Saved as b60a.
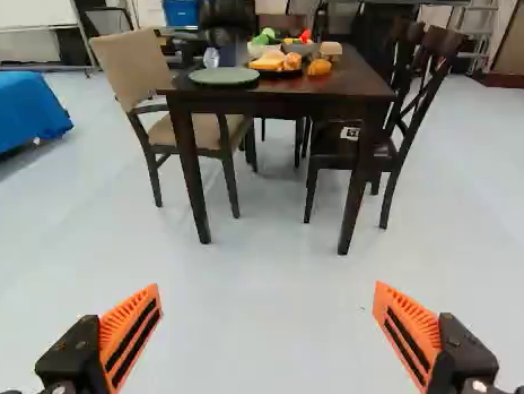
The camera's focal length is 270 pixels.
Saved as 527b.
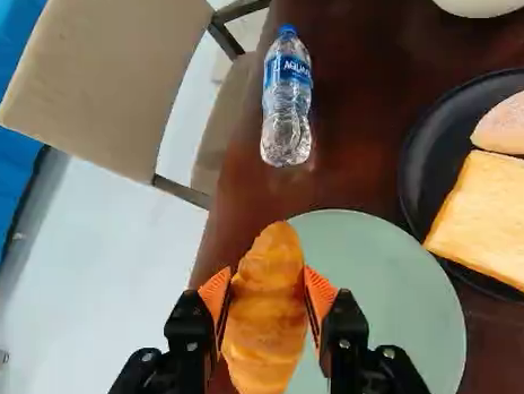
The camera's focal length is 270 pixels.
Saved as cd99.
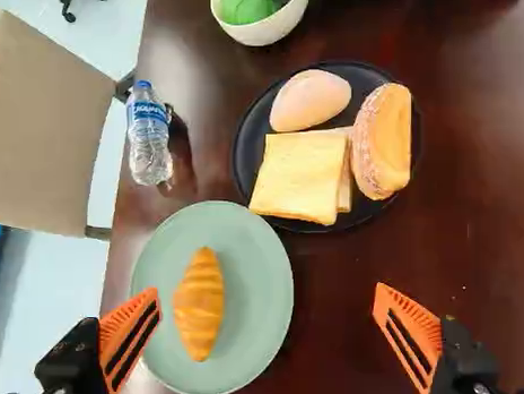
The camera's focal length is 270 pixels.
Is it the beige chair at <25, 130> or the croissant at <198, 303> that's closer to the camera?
Pretty sure it's the croissant.
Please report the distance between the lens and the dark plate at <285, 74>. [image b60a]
Around 107 centimetres.
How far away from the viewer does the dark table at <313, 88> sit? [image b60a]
90 centimetres, roughly.
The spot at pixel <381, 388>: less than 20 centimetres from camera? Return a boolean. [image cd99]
False
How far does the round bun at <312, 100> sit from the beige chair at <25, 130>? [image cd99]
That's roughly 71 centimetres.
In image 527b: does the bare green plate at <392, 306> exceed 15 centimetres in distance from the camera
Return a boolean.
True
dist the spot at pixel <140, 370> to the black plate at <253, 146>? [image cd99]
Looks like 37 centimetres.
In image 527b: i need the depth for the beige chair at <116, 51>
59 centimetres.
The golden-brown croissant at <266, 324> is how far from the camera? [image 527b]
I'd say 15 centimetres.
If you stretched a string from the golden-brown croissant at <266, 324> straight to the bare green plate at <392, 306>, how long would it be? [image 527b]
I get 20 centimetres.
